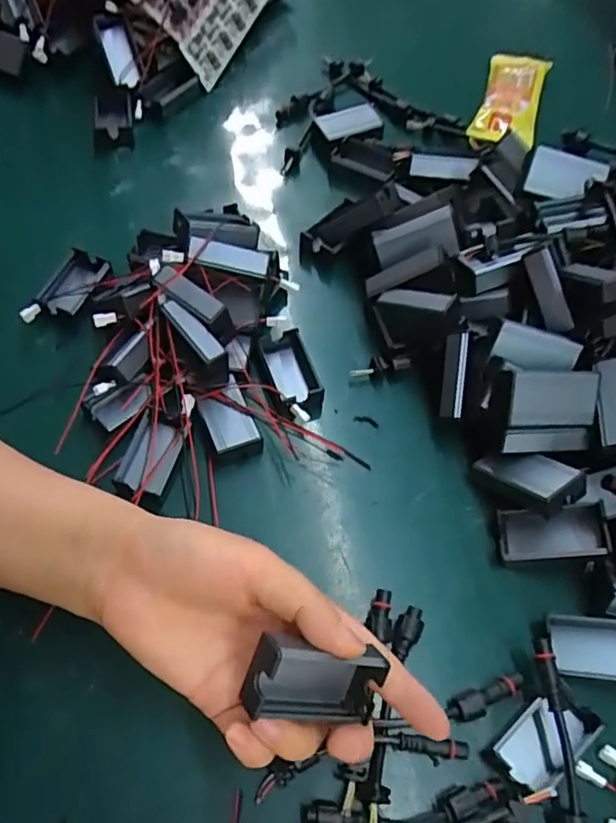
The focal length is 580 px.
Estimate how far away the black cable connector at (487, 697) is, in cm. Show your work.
Opposite edges: (446, 714), (523, 684)
Real size: about 4.1 cm
Apparent size = sqrt((523 - 446)^2 + (714 - 684)^2) = 83 px
Depth = focal length * real size / apparent size = 580 * 4.1 / 83 = 28.7 cm
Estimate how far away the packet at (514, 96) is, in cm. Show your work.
Opposite edges: (516, 55), (496, 143)
Real size: about 7.5 cm
Apparent size = sqrt((516 - 496)^2 + (143 - 55)^2) = 90 px
Depth = focal length * real size / apparent size = 580 * 7.5 / 90 = 48.3 cm
